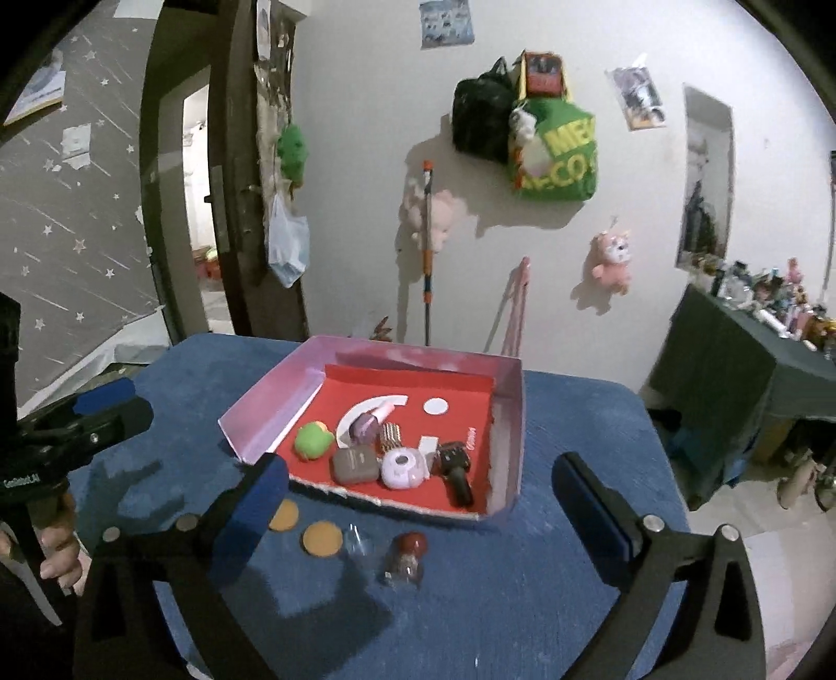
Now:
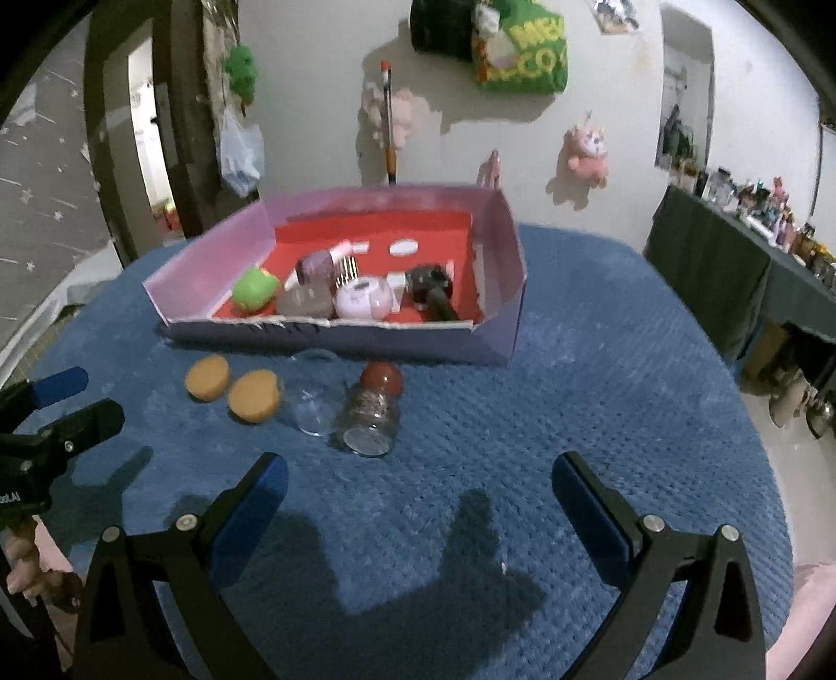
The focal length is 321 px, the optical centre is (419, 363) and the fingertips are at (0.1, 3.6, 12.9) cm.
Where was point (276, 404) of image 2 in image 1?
[339, 549]
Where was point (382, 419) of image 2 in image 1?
[413, 575]
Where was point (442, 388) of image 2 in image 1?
[453, 548]
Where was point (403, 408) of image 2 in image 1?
[426, 563]
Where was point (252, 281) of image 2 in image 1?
[312, 438]
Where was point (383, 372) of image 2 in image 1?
[415, 539]
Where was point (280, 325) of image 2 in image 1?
[342, 496]
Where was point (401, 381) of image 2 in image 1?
[427, 544]
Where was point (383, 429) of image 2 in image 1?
[413, 581]
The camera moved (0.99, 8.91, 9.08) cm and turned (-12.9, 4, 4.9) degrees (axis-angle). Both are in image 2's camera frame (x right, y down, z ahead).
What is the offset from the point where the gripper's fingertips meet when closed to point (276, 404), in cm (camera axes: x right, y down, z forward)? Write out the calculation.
Same point in image 1: (339, 549)
Lens distortion: too large to triangulate
Depth by eye ≈ 18.1 cm
Right of the camera ≈ -8.7 cm
Down from the camera ≈ 2.5 cm
Offset = (right, down, depth) - fingertips = (-8.7, 2.5, 18.1) - (0.1, 3.6, 12.9) = (-8.8, -1.1, 5.2) cm
Between the fingers? no
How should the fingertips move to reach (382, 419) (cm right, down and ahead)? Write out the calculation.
Same point in image 1: (413, 575)
Lens distortion: too large to triangulate
Depth by eye ≈ 15.8 cm
Right of the camera = (x - centre x) · depth / focal length = (382 - 419) · 15.8 / 321 = -1.8 cm
Down from the camera = (y - centre y) · depth / focal length = (419 - 363) · 15.8 / 321 = 2.8 cm
Offset = (right, down, depth) - fingertips = (-1.8, 2.8, 15.8) - (0.1, 3.6, 12.9) = (-1.9, -0.8, 2.9) cm
Between the fingers? no
